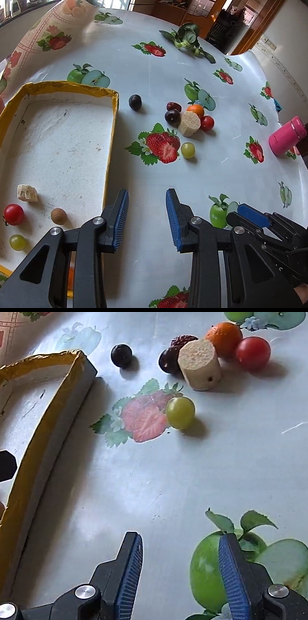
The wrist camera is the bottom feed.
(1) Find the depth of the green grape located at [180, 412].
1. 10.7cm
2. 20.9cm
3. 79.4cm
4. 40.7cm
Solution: 2
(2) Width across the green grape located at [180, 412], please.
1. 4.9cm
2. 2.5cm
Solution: 2
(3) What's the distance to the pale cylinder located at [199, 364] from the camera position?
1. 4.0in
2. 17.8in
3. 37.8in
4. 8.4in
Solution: 4
